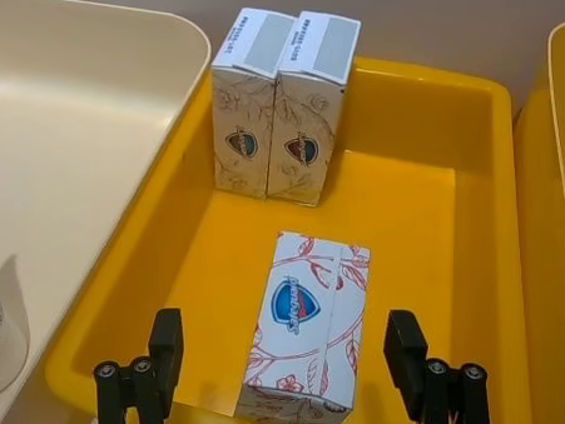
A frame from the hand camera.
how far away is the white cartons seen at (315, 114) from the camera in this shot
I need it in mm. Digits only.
265

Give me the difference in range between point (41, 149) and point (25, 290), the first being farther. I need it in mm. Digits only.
75

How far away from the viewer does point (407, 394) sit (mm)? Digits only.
149

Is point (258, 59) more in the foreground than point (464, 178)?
yes

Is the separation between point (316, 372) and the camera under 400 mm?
yes

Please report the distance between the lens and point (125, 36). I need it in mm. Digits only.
349

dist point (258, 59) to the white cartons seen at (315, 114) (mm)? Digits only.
41

